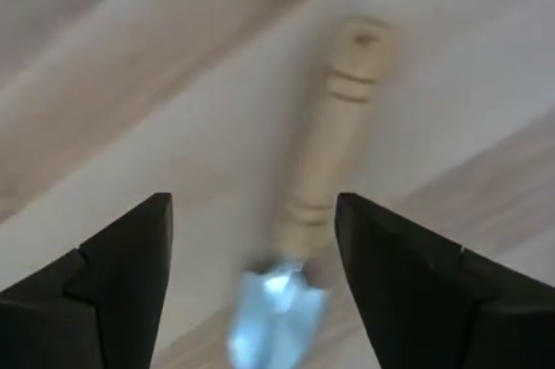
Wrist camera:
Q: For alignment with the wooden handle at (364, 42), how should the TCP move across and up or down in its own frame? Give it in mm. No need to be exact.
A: right by 55, up by 30
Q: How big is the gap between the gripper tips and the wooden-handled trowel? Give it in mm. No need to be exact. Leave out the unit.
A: 150
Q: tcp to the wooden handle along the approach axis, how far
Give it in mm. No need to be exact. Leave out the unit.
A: 104
